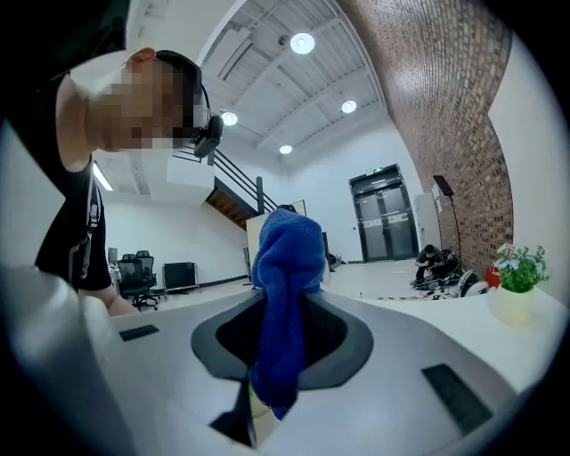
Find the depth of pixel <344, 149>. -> 482.9 centimeters.
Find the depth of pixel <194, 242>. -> 352.9 centimeters.
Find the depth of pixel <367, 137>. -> 417.7 centimeters.
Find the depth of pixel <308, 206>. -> 589.9 centimeters.
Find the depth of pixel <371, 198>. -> 431.6 centimeters.
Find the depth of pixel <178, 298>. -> 232.2 centimeters.
